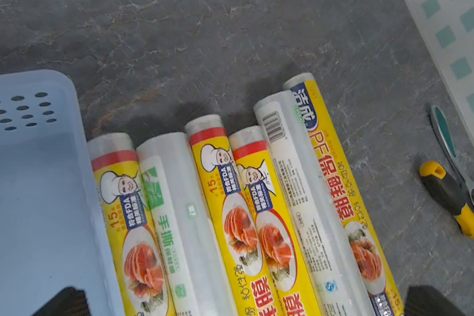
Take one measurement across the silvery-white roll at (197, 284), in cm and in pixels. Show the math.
Physical span: about 4.5 cm
Opposite edges: (171, 291), (226, 277)
Apparent span = sqrt((226 - 171)^2 + (291 - 277)^2) = 57 px
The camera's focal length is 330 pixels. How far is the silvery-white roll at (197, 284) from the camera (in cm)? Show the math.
Depth = focal length * physical span / apparent span = 330 * 4.5 / 57 = 26.1 cm
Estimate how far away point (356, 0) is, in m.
0.53
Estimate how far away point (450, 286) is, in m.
0.40
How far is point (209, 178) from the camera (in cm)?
30.6
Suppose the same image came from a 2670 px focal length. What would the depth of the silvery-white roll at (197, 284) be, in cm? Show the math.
Depth = focal length * physical span / apparent span = 2670 * 4.5 / 57 = 210.8 cm
